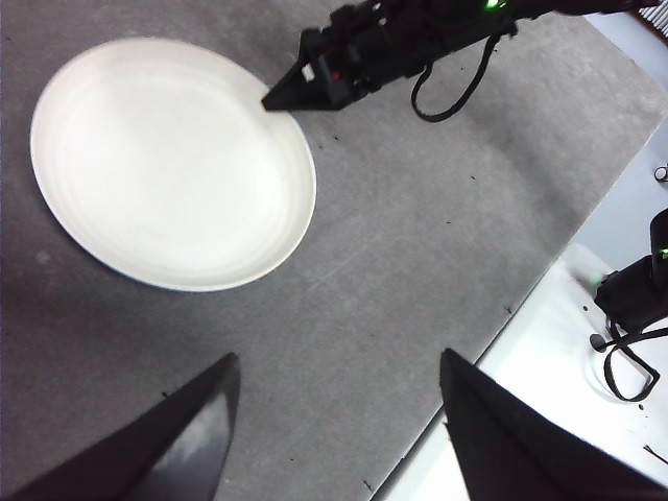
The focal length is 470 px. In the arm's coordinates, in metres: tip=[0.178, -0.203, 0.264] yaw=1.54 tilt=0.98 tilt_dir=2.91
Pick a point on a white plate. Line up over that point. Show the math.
White plate: at (167, 167)
Spot straight below the gripper: (240, 492)
Offset right in the picture: about -0.092 m
Offset up in the picture: about 0.235 m
Picture right, in the arm's axes = (cos(yaw), sin(yaw)) = (cos(1.54), sin(1.54)) = (0.031, 1.000)
Picture up, in the arm's axes = (-sin(yaw), cos(yaw)) = (-1.000, 0.031)
Move = offset right * picture right + offset up * picture up = -0.092 * (0.031, 1.000) + 0.235 * (-1.000, 0.031) = (-0.238, -0.085) m
Goal = tip + move = (0.178, -0.203) + (-0.238, -0.085) = (-0.060, -0.288) m
Length of the move = sqrt((-0.238)^2 + (-0.085)^2) = 0.253 m
Lined up before the move (within 0.02 m)? 0.253 >= 0.02, so no
